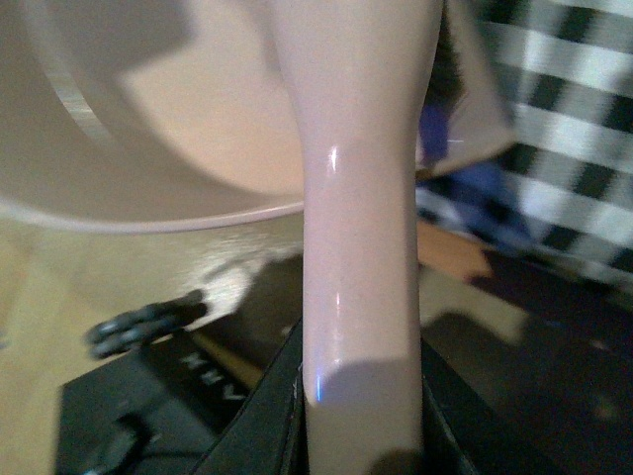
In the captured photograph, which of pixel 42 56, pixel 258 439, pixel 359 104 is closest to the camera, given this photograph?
pixel 258 439

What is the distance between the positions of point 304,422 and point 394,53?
0.078 meters

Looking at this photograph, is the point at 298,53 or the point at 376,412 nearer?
the point at 376,412

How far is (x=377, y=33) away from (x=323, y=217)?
0.137 feet

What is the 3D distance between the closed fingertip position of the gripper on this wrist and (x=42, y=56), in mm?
178

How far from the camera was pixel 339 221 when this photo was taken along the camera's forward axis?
0.079m

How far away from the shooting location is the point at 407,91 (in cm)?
8.6

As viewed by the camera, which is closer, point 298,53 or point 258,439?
point 258,439

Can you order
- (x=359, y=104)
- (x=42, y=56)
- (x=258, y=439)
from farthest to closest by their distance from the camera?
(x=42, y=56) → (x=359, y=104) → (x=258, y=439)

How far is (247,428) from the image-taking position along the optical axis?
0.211 feet

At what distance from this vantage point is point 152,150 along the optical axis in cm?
16.8

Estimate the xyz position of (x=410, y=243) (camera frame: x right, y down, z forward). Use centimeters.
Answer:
(1.9, 0.0, 7.9)

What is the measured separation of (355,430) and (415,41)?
8.2 cm

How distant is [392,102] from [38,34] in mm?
173

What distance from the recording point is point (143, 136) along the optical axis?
0.560ft

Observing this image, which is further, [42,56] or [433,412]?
[42,56]

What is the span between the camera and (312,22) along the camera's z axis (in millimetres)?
88

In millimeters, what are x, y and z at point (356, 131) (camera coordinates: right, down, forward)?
(8, -23, 82)

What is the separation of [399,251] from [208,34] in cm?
13.7

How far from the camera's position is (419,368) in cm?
7.4

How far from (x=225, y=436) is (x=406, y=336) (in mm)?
36

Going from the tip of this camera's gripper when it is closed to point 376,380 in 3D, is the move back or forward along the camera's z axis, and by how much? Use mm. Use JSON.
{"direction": "back", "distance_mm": 30}

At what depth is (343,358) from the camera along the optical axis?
0.235 ft

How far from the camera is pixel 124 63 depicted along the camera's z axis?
0.565ft

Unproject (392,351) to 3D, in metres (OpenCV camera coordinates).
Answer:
(0.014, 0.020, 0.072)

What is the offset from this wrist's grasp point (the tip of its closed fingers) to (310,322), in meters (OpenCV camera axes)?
(-0.009, -0.007, -0.023)
